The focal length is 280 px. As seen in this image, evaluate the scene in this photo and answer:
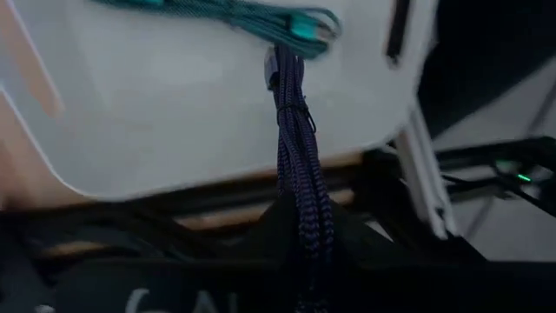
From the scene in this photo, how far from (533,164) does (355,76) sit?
29.4cm

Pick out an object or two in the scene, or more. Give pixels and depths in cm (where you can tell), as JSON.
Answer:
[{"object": "teal cable", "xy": [261, 19]}, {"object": "tray", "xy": [156, 104], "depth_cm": 20.8}, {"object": "blue-violet cable", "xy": [294, 130]}]

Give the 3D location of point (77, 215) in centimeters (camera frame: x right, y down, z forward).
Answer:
(-16.4, 4.5, 22.6)

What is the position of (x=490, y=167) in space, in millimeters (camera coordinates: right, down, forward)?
(262, 10, 347)

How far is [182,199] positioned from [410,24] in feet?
0.708

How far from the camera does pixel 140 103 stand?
0.204m

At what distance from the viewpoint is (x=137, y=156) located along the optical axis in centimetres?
18.1

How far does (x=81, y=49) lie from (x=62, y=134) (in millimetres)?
74

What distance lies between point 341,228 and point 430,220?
0.593ft

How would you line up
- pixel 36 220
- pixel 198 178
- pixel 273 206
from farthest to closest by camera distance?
1. pixel 36 220
2. pixel 198 178
3. pixel 273 206

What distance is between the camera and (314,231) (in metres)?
0.080

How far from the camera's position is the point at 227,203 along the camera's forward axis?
0.258 meters

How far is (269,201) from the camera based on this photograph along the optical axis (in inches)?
10.58

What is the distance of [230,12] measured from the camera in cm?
17.7

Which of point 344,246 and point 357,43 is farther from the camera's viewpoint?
point 357,43

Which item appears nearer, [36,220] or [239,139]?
[239,139]

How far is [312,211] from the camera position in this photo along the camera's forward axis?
0.084 m

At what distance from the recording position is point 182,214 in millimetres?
249
